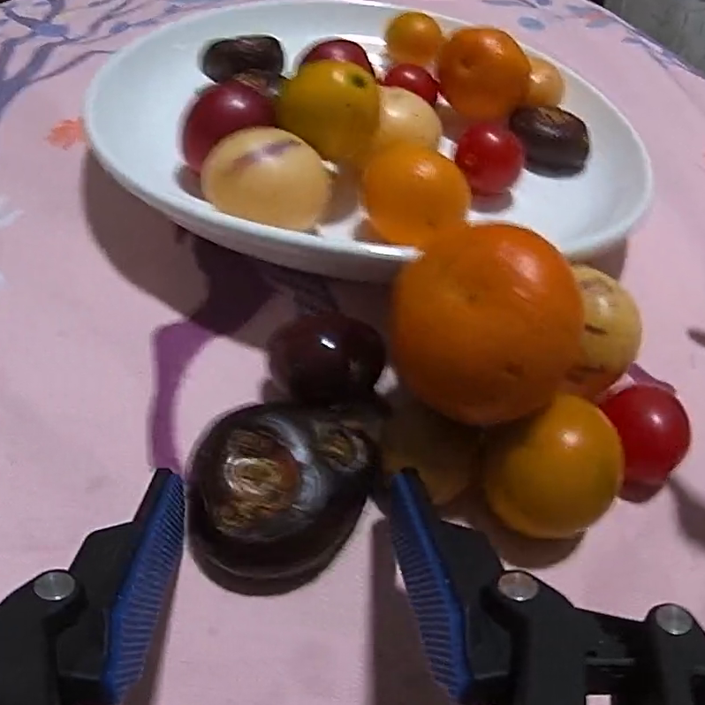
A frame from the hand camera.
width of the dark wrinkled fruit at [280, 479] in scene: 4.1 centimetres.
the dark wrinkled fruit at [280, 479] distance from viewpoint: 12.0 centimetres.
